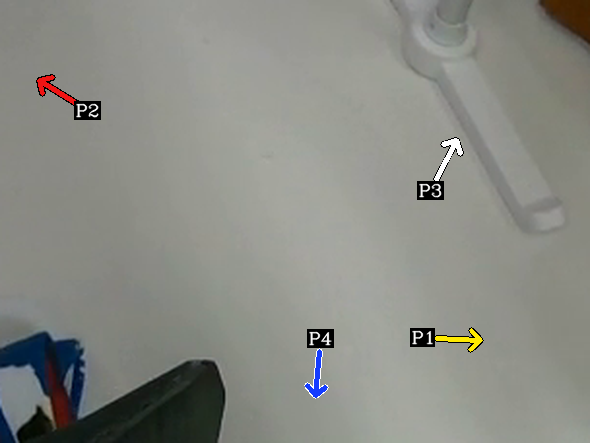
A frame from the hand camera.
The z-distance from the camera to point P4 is 503 millimeters.
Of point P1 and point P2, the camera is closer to point P1.
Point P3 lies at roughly 590 millimeters from the camera.
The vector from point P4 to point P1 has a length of 120 millimeters.
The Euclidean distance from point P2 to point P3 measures 322 millimeters.
